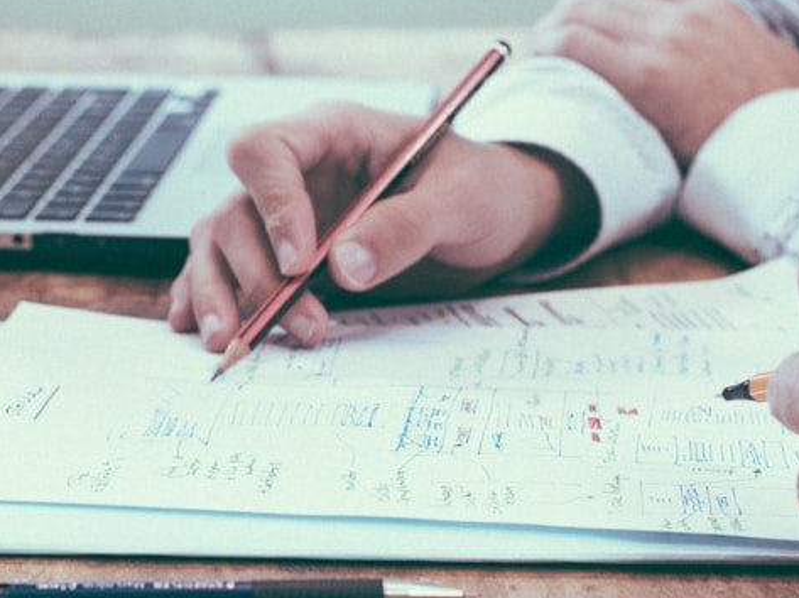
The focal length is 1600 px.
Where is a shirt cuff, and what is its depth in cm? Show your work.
Position in the image: (581, 144)
Endpoints: (504, 70), (654, 225)
Apparent size = √((654 − 504)² + (225 − 70)²) = 216 px
Real size ≈ 8.6 cm
Depth = focal length × real size ÷ apparent size = 1600 × 8.6 ÷ 216 = 63.7 cm
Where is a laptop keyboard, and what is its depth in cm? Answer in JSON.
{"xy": [44, 159], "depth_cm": 67.1}
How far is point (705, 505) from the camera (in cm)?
42.6
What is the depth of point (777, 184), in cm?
59.8
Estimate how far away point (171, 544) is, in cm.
42.0
